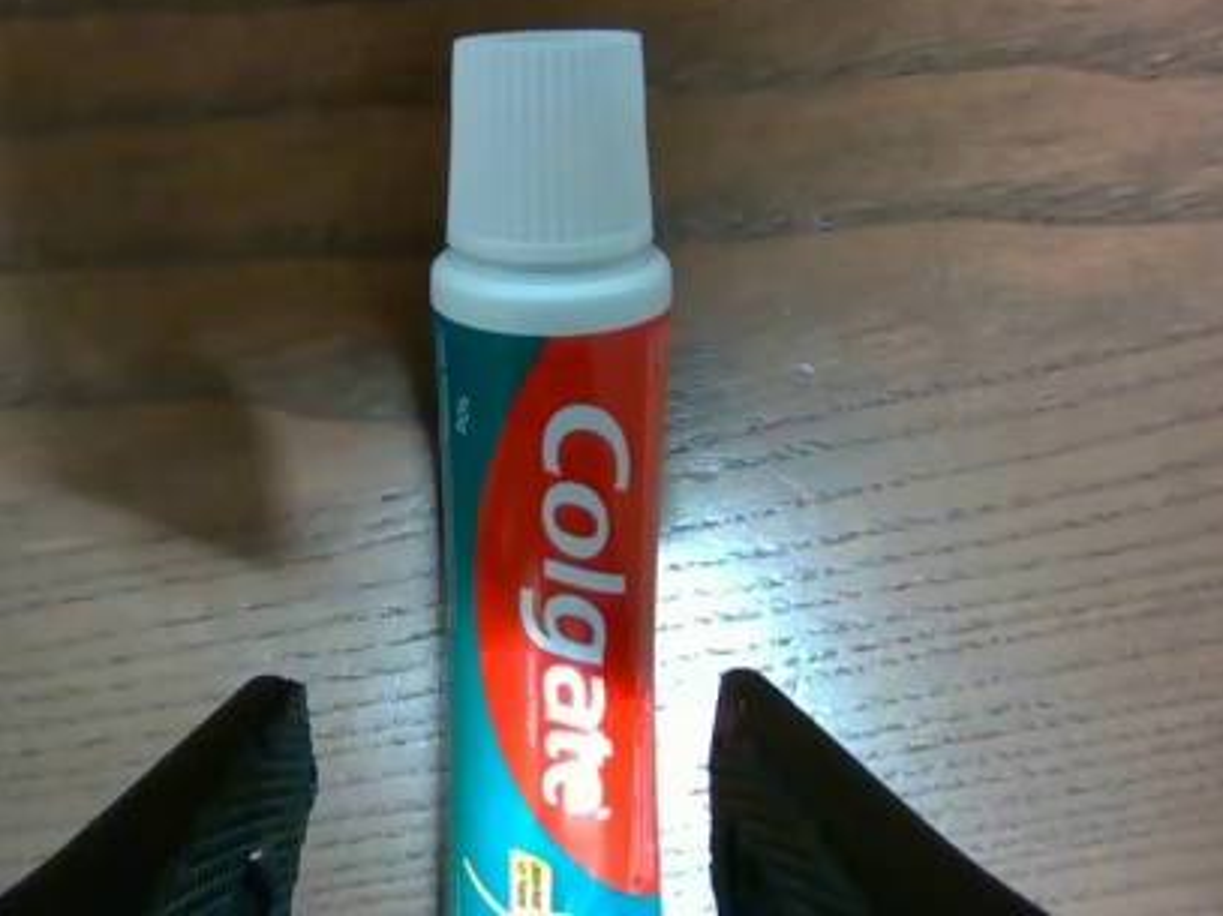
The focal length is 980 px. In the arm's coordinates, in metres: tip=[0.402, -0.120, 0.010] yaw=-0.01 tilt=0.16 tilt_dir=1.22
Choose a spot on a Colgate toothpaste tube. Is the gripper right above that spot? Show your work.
Colgate toothpaste tube: pixel (551, 527)
Going straight down, the gripper lands at: (477, 716)
Offset right in the image ≈ 0.006 m
Offset up in the image ≈ 0.022 m
Image right, in the arm's axes = (cos(yaw), sin(yaw)) = (cos(-0.01), sin(-0.01)) = (1.000, -0.010)
Image up, in the arm's axes = (-sin(yaw), cos(yaw)) = (0.010, 1.000)
Move = offset right × image right + offset up × image up = 0.006 × (1.000, -0.010) + 0.022 × (0.010, 1.000) = (0.006, 0.022) m
Goal = tip + move = (0.402, -0.120) + (0.006, 0.022) = (0.408, -0.098) m
Length of the move = √(0.006² + 0.022²) = 0.023 m
Lined up (within 0.02 m)? 0.023 ≥ 0.02, so no
